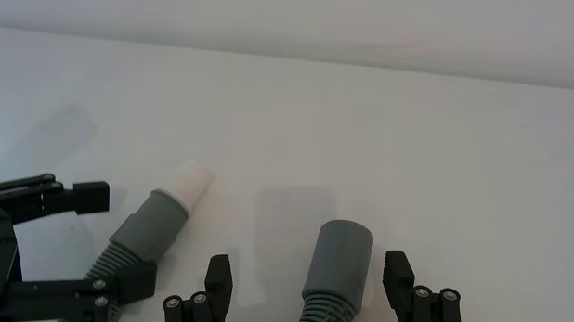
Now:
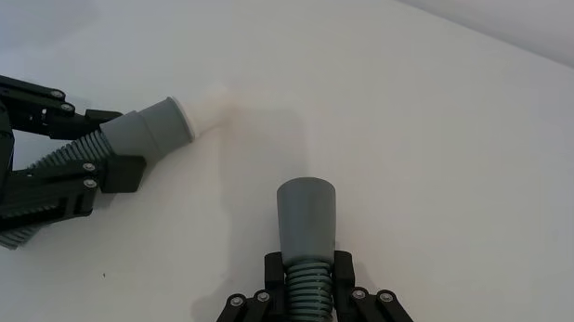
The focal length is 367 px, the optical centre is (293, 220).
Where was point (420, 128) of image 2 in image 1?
[397, 175]
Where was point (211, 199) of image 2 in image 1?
hidden
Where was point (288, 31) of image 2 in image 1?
[261, 116]
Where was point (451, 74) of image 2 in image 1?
[416, 121]
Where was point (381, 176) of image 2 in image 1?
[369, 227]
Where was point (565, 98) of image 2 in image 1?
[529, 118]
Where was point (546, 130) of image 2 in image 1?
[519, 150]
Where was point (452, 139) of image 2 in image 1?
[430, 178]
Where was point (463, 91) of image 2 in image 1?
[430, 133]
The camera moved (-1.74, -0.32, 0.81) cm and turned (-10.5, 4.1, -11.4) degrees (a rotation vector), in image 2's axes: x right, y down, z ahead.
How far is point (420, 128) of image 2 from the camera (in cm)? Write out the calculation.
Match in image 1: (397, 175)
Lens distortion: small
With the camera's turn undone = (397, 175) rotated by (10.5, -4.1, 11.4) degrees = (386, 126)
Disparity in x = 386 - 420 = -34 px
Pixels from centre = 386 - 293 = 93 px
Depth = (focal length · move right - pixels from centre · move ahead) / disparity = (367 · (-1.74) - 93 · 0.81) / (-34) = (-638.58 - 75.33) / (-34) = -713.91 / (-34) = 21.0 cm
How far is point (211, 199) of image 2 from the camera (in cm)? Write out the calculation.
Match in image 1: hidden, so can't triangulate
Depth by eye ≈ 18.8 cm
